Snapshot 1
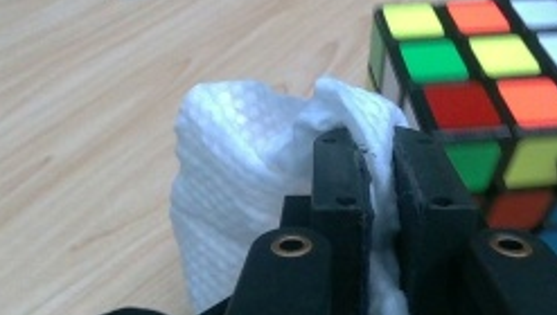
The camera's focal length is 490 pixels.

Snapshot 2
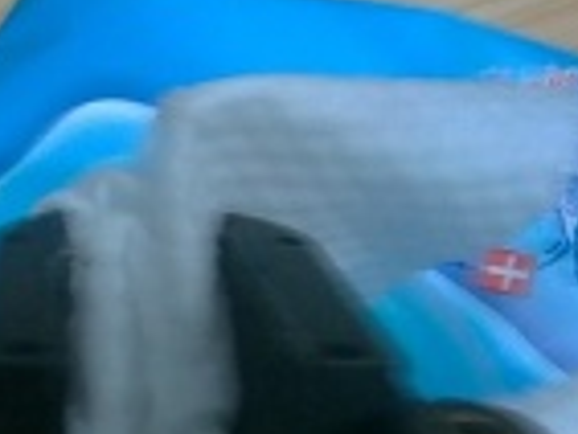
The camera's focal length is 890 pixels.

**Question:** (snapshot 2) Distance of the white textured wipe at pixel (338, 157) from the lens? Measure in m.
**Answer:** 0.119 metres

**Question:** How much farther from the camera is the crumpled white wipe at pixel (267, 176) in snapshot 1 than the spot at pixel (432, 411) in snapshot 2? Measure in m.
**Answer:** 0.045 metres

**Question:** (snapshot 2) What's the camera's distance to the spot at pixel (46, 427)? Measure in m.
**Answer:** 0.074 metres

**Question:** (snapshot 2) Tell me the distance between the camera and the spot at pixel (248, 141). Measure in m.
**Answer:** 0.117 metres

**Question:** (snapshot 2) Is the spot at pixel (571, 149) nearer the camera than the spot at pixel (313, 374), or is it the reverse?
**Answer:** The spot at pixel (313, 374)

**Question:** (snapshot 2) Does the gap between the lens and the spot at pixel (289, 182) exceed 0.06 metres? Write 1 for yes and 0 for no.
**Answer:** 1

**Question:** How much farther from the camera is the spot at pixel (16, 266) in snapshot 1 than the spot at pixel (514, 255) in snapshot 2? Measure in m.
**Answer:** 0.103 metres

